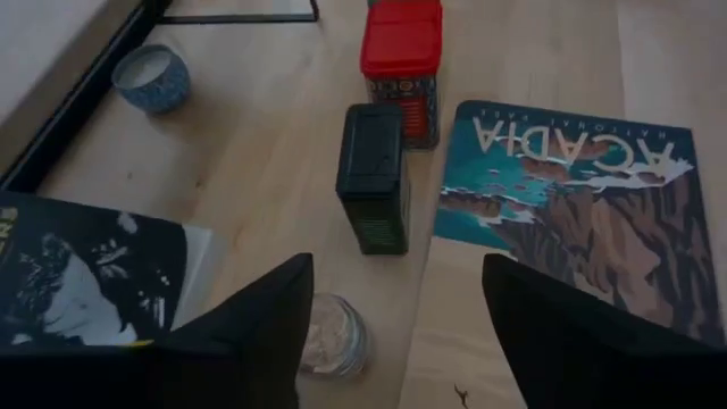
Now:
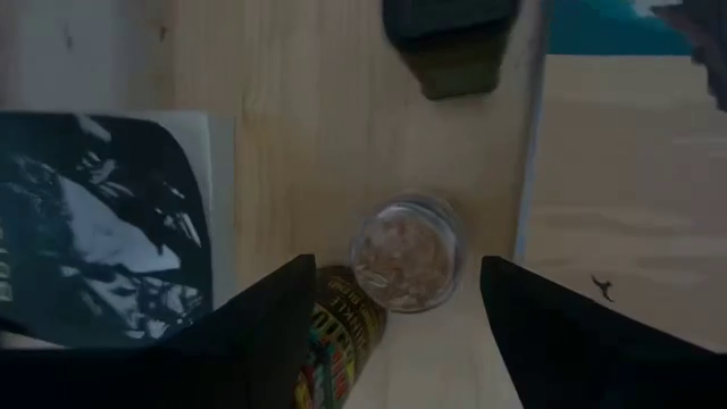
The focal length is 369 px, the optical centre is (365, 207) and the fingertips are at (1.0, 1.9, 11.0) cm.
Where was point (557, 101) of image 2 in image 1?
[438, 263]
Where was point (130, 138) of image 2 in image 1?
[151, 233]
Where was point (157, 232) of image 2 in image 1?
[129, 311]
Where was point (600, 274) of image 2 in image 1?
[460, 384]
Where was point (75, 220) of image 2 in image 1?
[60, 292]
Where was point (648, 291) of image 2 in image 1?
[493, 403]
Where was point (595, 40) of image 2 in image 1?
[459, 233]
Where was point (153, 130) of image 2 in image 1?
[175, 230]
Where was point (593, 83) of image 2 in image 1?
[458, 256]
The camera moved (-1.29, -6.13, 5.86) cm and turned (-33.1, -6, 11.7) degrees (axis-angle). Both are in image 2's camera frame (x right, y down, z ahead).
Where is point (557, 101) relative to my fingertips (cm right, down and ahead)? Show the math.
In image 1: (438, 263)
Lens distortion: small
With the camera's turn undone = (438, 263) rotated by (33.1, 6, -11.7) degrees = (477, 15)
Shift in y = 15 − 101 = -86 px
Pixels from centre = 15 − 207 = -192 px
Depth = (focal length × move down − pixels from centre × move ahead) ÷ shift = (369 × (-6.13) − (-192) × 5.86) ÷ (-86) = (-2261.97 − (-1125.12)) ÷ (-86) = -1136.85 ÷ (-86) = 13.2 cm
Right of the camera = (x − centre x) × depth ÷ focal length = (557 − 365) × 13.2 ÷ 369 = 6.9 cm
Down from the camera = (y − centre y) × depth ÷ focal length = (101 − 207) × 13.2 ÷ 369 = -3.8 cm
Offset = (right, down, depth) − fingertips = (6.9, -3.8, 13.2) − (1.0, 1.9, 11.0) = (5.9, -5.7, 2.2) cm
Would the fingertips close on that exact spot? no
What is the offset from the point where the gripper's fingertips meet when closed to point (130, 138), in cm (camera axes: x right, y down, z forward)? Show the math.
In image 1: (151, 233)
Lens distortion: small
With the camera's turn undone = (151, 233) rotated by (33.1, 6, -11.7) degrees = (170, 53)
Shift in y = 53 − 138 = -85 px
Pixels from centre = 53 − 207 = -154 px
Depth = (focal length × move down − pixels from centre × move ahead) ÷ shift = (369 × (-6.13) − (-154) × 5.86) ÷ (-85) = (-2261.97 − (-902.44)) ÷ (-85) = -1359.53 ÷ (-85) = 16.0 cm
Right of the camera ≈ -10.4 cm
Down from the camera ≈ -3.1 cm
Offset = (right, down, depth) − fingertips = (-10.4, -3.1, 16.0) − (1.0, 1.9, 11.0) = (-11.4, -5.0, 5.0) cm
Would the fingertips close on that exact spot? no
